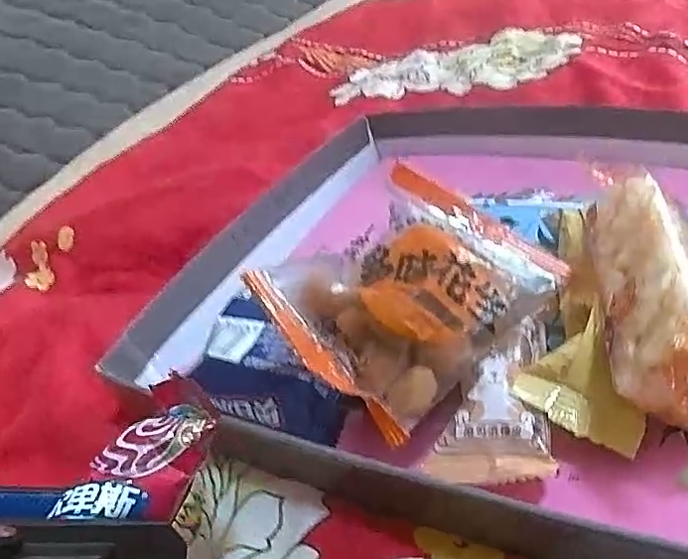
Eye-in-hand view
- Estimate the camera's range to point (633,422). Use centimetres. Round it.
- 16 centimetres
- Give me the depth of point (659,359). Use centimetres. Round it.
- 13 centimetres
- How far into the scene is point (453,13), counting from the camera in centimetres? Round it.
- 59 centimetres
- In this picture, how far from the camera is point (626,79) in centimetres? Round it.
- 35 centimetres
- Point (51,273) is less than 70 centimetres from camera, true? Return a boolean.
- True
- Check: point (572,51) nearer than 80 centimetres to camera? Return a boolean.
- True
- I'd like the distance from the camera to point (343,553). Use centimetres. Round it.
- 17 centimetres
- What's the as-the-crow-flies distance from point (453,13) to point (659,359) in centimetres? Round it.
- 55 centimetres
